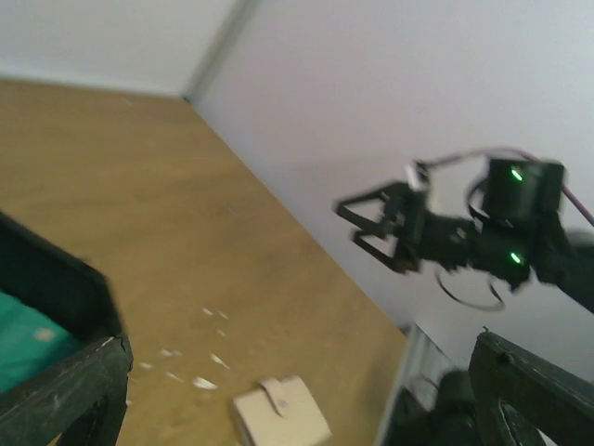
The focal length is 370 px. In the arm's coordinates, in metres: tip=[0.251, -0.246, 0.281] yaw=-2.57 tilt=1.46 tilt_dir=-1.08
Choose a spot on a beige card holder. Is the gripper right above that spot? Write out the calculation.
Beige card holder: at (279, 413)
Going straight down, the gripper lands: below the image
Gap right in the image ≈ 0.172 m
Gap up in the image ≈ 0.160 m
Image right, in the arm's axes = (cos(yaw), sin(yaw)) = (cos(-2.57), sin(-2.57)) = (-0.841, -0.541)
Image up, in the arm's axes = (-sin(yaw), cos(yaw)) = (0.541, -0.841)
Move = gap right · image right + gap up · image up = 0.172 · (-0.841, -0.541) + 0.160 · (0.541, -0.841) = (-0.058, -0.228) m
Goal = tip + move = (0.251, -0.246) + (-0.058, -0.228) = (0.193, -0.474) m
Distance to move = √((-0.058)² + (-0.228)²) = 0.235 m
Lined up (within 0.02 m)? 0.235 ≥ 0.02, so no
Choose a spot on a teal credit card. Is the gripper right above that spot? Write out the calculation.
Teal credit card: at (33, 343)
Going straight down, the gripper lands: below the image
Gap right in the image ≈ -0.075 m
Gap up in the image ≈ 0.131 m
Image right, in the arm's axes = (cos(yaw), sin(yaw)) = (cos(-2.57), sin(-2.57)) = (-0.841, -0.541)
Image up, in the arm's axes = (-sin(yaw), cos(yaw)) = (0.541, -0.841)
Move = gap right · image right + gap up · image up = -0.075 · (-0.841, -0.541) + 0.131 · (0.541, -0.841) = (0.134, -0.070) m
Goal = tip + move = (0.251, -0.246) + (0.134, -0.070) = (0.385, -0.316) m
Distance to move = √(0.134² + (-0.070)²) = 0.151 m
Lined up (within 0.02 m)? 0.151 ≥ 0.02, so no
